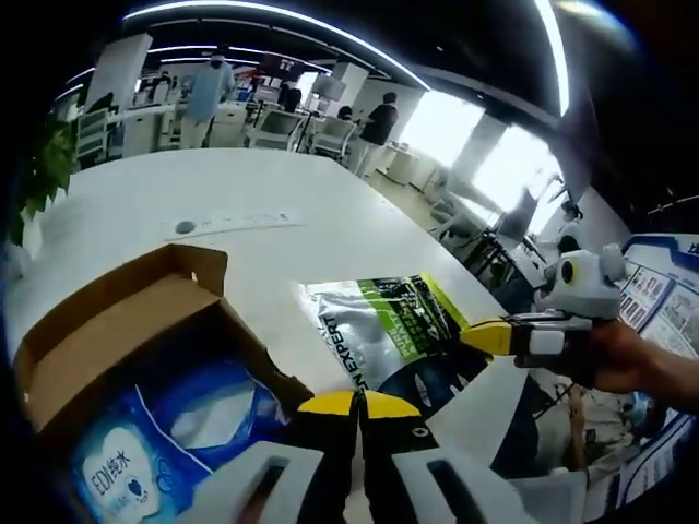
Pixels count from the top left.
Q1. Along the viewing direction, how far away is the sachet at (x=395, y=328)? Roughly is fine.
A1. 0.17 m

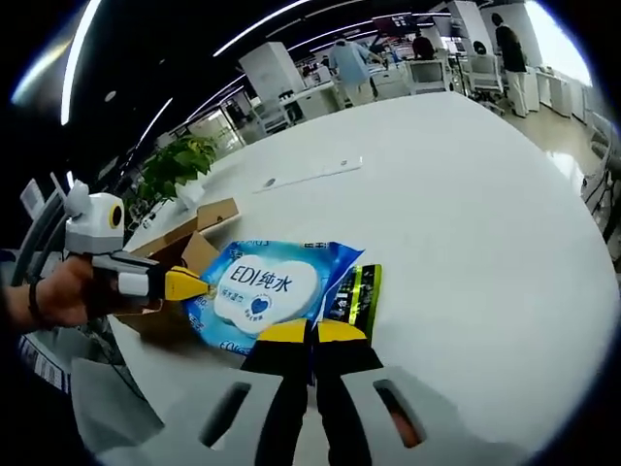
Q2. Along the viewing direction, how far away is the thin strip at (x=310, y=175)? Roughly is fine.
A2. 0.47 m

